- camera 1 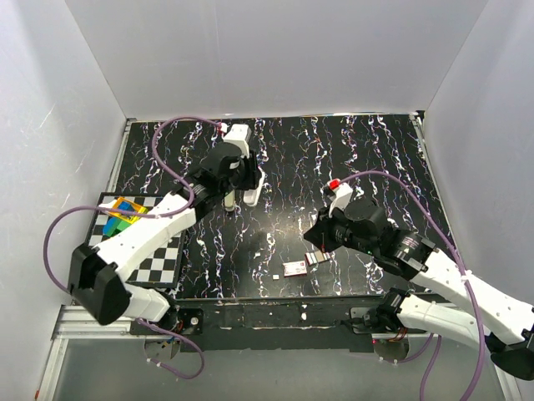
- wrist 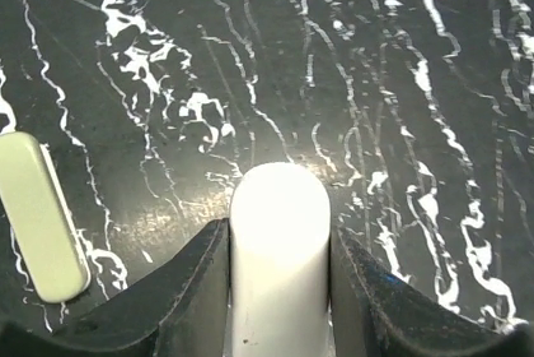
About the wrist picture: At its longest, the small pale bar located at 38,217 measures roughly 10.5 centimeters.
